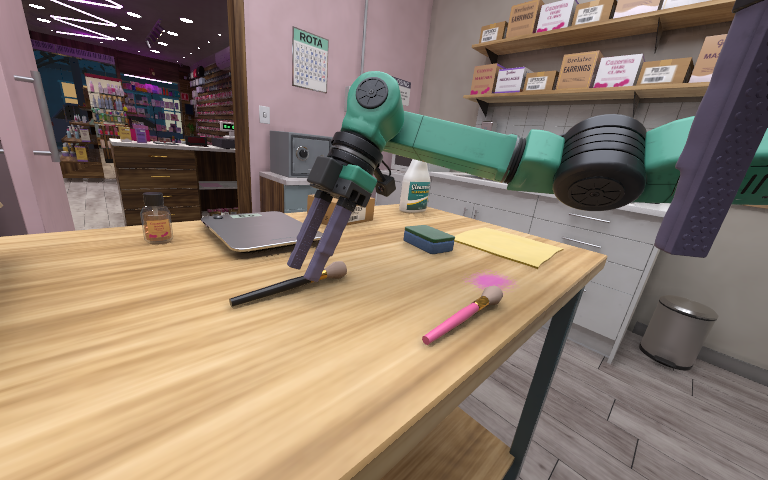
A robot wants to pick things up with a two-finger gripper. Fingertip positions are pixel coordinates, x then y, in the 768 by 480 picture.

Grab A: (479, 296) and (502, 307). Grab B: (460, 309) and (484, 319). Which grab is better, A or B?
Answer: B

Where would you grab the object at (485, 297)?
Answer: [[454, 309], [482, 325]]

